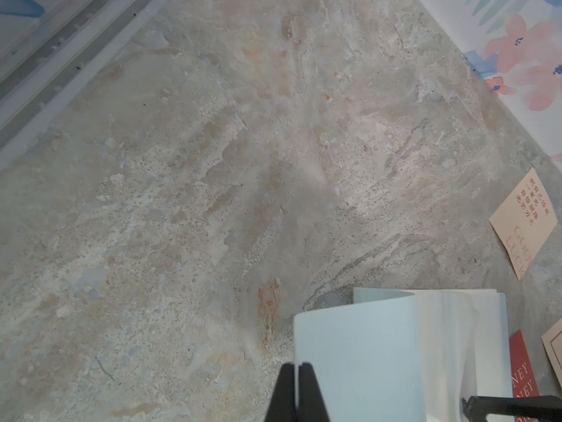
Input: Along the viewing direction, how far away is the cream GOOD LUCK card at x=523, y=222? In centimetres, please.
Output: approx. 36.9 centimetres
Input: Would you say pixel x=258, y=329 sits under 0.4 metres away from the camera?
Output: yes
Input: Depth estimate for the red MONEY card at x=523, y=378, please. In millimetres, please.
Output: approx. 328 millimetres
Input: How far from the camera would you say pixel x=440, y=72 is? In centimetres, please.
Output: approx. 35.2 centimetres
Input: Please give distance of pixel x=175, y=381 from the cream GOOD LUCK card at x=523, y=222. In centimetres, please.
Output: approx. 46.3 centimetres
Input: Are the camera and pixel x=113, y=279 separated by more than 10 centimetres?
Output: yes
